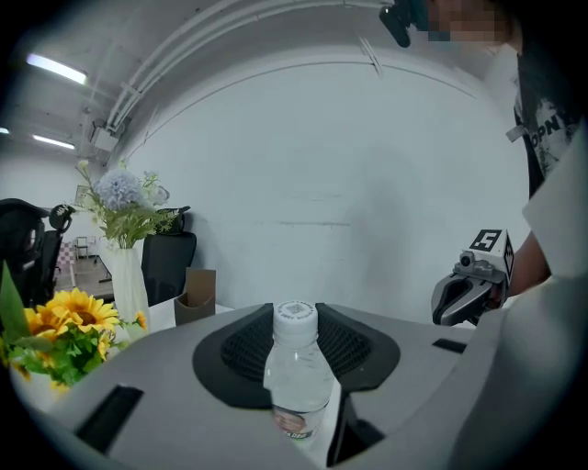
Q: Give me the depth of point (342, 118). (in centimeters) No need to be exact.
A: 53 cm
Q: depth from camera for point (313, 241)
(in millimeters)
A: 556 mm
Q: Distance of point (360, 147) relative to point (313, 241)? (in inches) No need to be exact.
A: 18 in
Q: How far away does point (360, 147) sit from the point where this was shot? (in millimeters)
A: 509 mm
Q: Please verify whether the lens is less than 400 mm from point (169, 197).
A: no
